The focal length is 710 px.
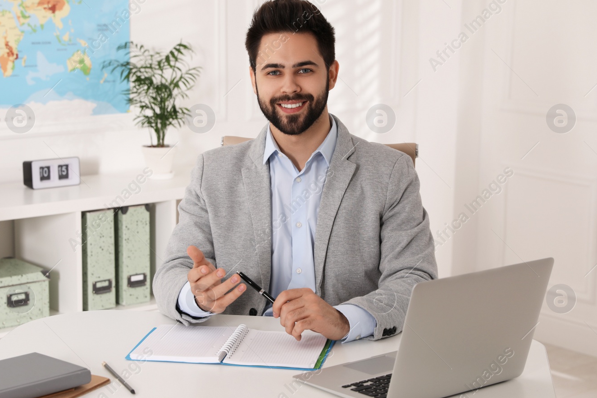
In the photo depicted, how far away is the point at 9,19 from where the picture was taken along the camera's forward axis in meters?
2.78

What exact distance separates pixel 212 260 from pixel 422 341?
830 millimetres

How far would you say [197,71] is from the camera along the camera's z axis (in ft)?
10.9

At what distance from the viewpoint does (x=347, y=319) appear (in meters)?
1.45

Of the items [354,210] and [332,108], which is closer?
[354,210]

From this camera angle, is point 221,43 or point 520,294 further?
point 221,43

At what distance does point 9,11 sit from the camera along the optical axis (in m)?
2.77

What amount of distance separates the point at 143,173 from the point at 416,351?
2235 millimetres

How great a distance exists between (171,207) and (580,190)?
1.95 metres

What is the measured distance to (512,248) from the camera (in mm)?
3762

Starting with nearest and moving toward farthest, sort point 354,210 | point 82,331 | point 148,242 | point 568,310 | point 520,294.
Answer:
point 520,294, point 82,331, point 354,210, point 148,242, point 568,310

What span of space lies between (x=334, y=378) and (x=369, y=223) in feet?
1.97

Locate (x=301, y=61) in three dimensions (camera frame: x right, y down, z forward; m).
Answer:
(0.01, -0.35, 1.83)

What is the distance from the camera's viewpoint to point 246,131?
11.6ft

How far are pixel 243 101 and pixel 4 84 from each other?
1.14m

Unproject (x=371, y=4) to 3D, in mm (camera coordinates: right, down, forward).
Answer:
(403, -1073, 3965)

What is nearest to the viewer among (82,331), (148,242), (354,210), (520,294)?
(520,294)

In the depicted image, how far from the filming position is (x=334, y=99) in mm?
3878

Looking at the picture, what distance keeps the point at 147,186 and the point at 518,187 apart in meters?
1.92

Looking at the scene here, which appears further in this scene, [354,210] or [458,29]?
[458,29]

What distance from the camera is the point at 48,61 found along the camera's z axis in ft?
9.49

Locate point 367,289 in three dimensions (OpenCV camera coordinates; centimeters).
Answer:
(18, 23, 182)

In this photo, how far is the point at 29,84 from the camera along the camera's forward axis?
2.86m
